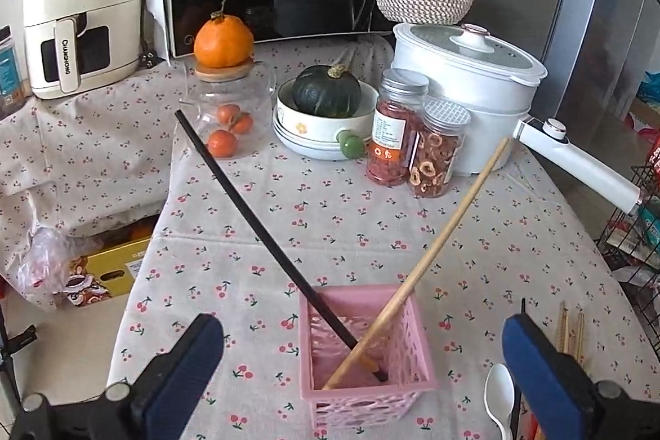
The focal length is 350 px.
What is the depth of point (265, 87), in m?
0.474
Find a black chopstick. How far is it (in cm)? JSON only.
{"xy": [263, 239], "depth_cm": 18.6}
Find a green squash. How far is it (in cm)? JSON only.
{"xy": [325, 110], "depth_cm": 44.8}
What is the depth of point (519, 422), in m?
0.247
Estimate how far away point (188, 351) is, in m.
0.083
